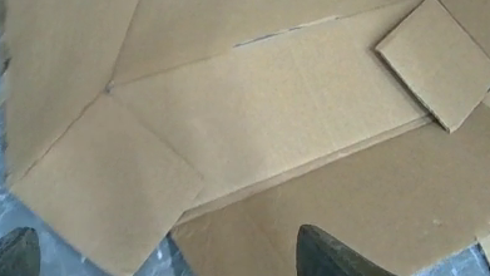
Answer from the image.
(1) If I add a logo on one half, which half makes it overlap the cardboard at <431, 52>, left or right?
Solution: right
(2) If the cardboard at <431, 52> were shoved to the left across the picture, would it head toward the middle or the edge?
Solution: the middle
